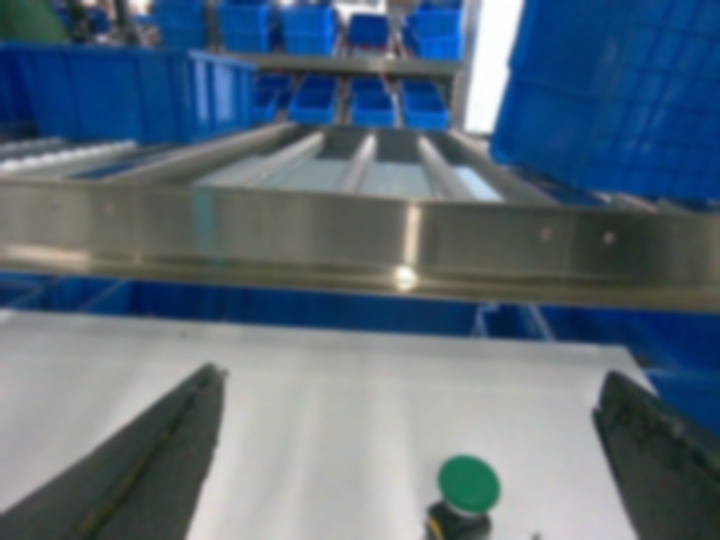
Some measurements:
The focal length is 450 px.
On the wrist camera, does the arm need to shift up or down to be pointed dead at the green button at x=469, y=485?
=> down
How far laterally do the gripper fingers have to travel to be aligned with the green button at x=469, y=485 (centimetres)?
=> right by 5.1
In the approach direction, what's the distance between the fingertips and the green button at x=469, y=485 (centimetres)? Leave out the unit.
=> 9.6
